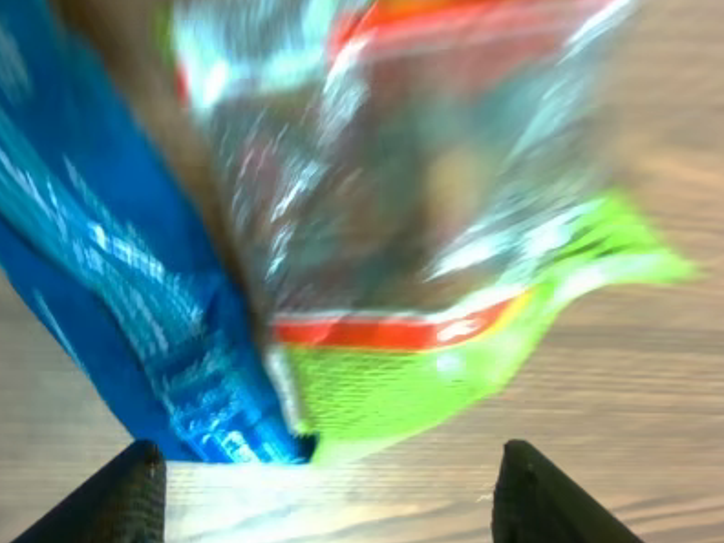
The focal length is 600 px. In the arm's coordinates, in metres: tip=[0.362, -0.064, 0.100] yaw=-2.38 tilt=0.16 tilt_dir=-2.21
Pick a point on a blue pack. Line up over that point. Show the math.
Blue pack: at (74, 189)
Spot straight below the gripper: (266, 234)
Gap right in the picture ~ -0.047 m
Gap up in the picture ~ 0.028 m
Picture right, in the arm's axes = (cos(yaw), sin(yaw)) = (cos(-2.38), sin(-2.38)) = (-0.724, -0.690)
Picture up, in the arm's axes = (-sin(yaw), cos(yaw)) = (0.690, -0.724)
Move = gap right * picture right + gap up * picture up = -0.047 * (-0.724, -0.690) + 0.028 * (0.690, -0.724) = (0.053, 0.012) m
New position = tip + move = (0.362, -0.064) + (0.053, 0.012) = (0.415, -0.052) m
Distance to move = sqrt(0.053**2 + 0.012**2) = 0.054 m
Lined up already (within 0.02 m)? 0.054 >= 0.02, so no
